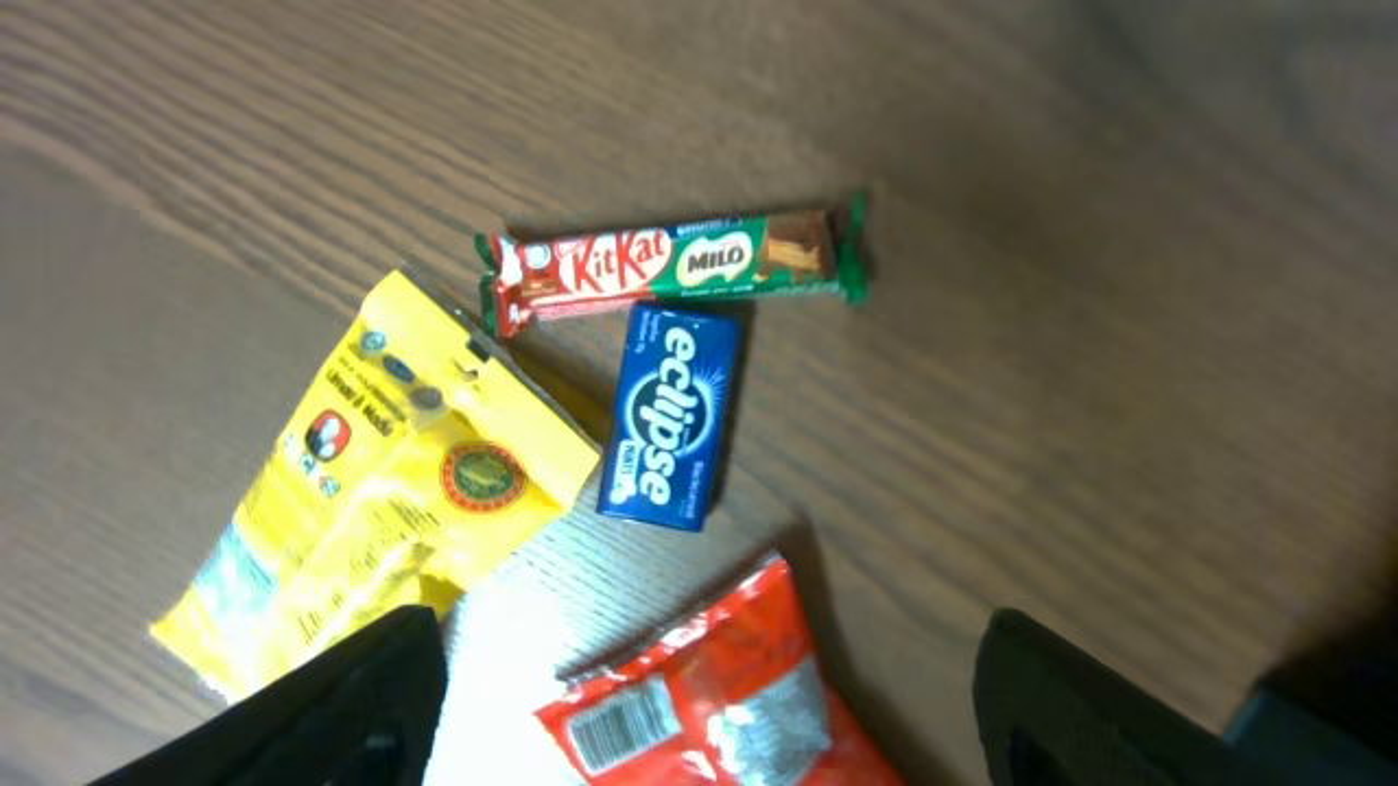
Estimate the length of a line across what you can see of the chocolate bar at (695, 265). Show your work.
Actual span ≈ 13.7 cm
Edge pixels: (482, 287), (856, 250)
Span in the image = √((856 - 482)² + (287 - 250)²) = 376 px
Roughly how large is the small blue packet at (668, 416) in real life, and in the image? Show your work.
Actual span ≈ 7.5 cm
Edge pixels: (650, 521), (687, 313)
Span in the image = √((687 - 650)² + (521 - 313)²) = 211 px
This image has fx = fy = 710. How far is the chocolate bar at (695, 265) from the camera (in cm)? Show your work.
Depth = focal length · actual span / span in the image = 710 · 13.7 / 376 = 25.9 cm
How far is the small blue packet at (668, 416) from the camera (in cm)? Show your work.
Depth = focal length · actual span / span in the image = 710 · 7.5 / 211 = 25.2 cm
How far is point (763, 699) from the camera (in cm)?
23.5
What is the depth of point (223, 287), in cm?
28.1
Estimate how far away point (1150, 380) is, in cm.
26.3
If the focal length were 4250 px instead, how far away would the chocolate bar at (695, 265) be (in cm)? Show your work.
Depth = focal length · actual span / span in the image = 4250 · 13.7 / 376 = 154.9 cm
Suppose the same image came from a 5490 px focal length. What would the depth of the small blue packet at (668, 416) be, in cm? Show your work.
Depth = focal length · actual span / span in the image = 5490 · 7.5 / 211 = 195.1 cm
